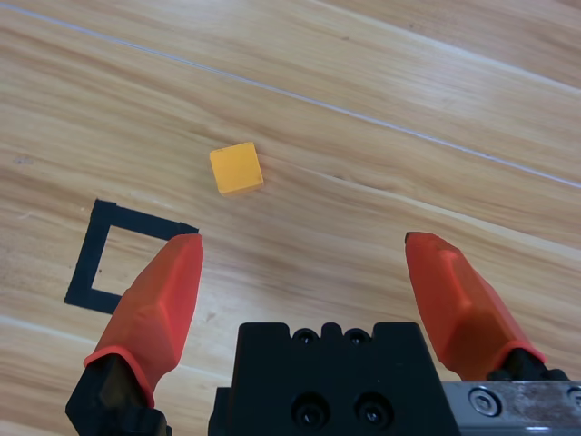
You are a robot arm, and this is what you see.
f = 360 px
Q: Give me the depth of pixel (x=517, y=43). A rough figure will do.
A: ~37 cm.
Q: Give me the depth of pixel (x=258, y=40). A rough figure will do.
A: ~35 cm.
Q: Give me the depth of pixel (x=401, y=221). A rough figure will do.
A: ~36 cm.
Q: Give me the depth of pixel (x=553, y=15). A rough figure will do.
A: ~37 cm.
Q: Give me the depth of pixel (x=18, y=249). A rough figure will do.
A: ~33 cm.
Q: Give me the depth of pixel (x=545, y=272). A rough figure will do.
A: ~37 cm.
